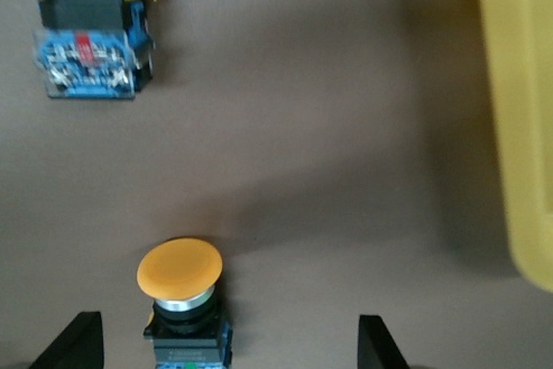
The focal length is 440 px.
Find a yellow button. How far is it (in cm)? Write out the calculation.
Position in the image: (183, 266)
Edge pixels: (138, 269), (221, 269)
Span in pixels = 221 - 138 = 83 px
Actual span ≈ 3.9 cm
Distance from the camera = focal length · actual span / span in pixels = 440 · 3.9 / 83 = 20.7 cm
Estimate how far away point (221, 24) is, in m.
0.174
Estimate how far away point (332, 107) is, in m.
0.186
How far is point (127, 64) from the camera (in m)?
0.154
